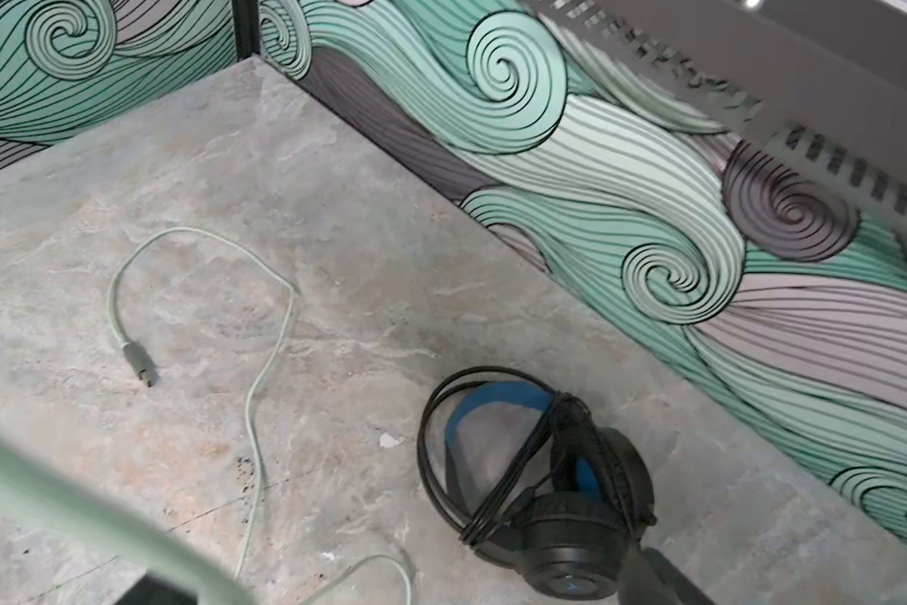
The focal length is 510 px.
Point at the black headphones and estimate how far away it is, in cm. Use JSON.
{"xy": [564, 534], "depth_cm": 40.7}
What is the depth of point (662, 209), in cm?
56.4
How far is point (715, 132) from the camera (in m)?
0.490
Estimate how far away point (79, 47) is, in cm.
66.2
